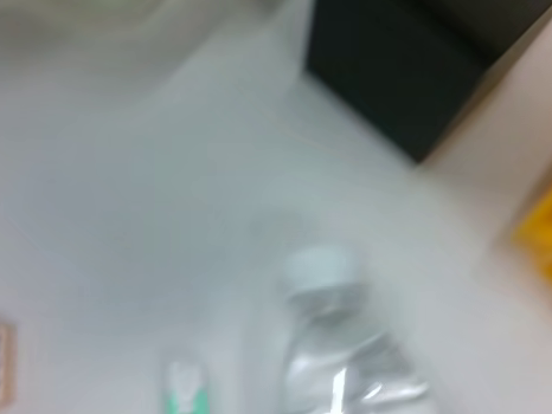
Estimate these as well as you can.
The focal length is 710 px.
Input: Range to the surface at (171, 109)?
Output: 318 mm
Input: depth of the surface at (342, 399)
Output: 284 mm
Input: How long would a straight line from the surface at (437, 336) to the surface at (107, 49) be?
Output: 192 mm
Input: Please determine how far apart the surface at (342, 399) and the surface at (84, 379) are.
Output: 103 mm
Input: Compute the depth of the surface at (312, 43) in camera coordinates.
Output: 302 mm
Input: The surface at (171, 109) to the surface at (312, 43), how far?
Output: 69 mm
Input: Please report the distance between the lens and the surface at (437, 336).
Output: 298 mm
